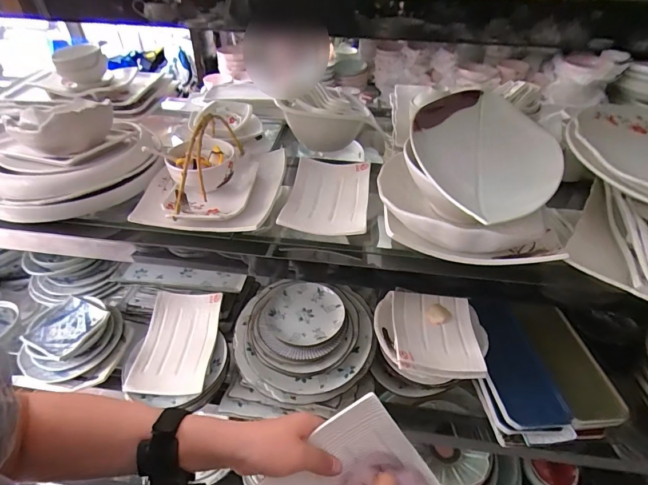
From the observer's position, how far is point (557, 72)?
5.777ft

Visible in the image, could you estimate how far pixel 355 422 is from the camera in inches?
14.46

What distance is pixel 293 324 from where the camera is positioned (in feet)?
2.285

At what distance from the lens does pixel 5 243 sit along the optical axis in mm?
660

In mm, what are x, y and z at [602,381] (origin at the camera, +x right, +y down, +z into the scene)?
(495, 247, 649)

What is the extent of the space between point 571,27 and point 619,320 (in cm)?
130.2

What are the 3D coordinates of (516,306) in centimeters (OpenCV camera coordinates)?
(36.6, 12.2, 69.7)

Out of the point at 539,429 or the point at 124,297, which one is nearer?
the point at 539,429

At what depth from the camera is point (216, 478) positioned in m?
1.005

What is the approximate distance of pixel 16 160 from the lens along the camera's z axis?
2.168ft

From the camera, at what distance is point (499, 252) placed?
55.8cm

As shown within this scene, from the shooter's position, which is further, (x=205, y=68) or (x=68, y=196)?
(x=205, y=68)

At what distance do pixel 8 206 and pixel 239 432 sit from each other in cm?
57.1

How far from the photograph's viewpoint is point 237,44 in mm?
2467

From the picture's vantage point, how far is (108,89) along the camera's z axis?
937 millimetres

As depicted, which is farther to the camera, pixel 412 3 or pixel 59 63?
pixel 412 3

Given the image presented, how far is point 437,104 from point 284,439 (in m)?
0.596

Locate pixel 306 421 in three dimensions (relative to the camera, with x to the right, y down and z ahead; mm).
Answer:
(-17, 179, 366)

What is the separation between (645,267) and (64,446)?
27.66 inches

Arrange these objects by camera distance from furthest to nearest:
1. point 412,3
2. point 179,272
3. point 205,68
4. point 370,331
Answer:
point 205,68 → point 412,3 → point 179,272 → point 370,331

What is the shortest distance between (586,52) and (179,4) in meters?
1.896

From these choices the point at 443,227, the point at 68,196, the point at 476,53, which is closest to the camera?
the point at 443,227

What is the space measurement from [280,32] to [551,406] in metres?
2.128
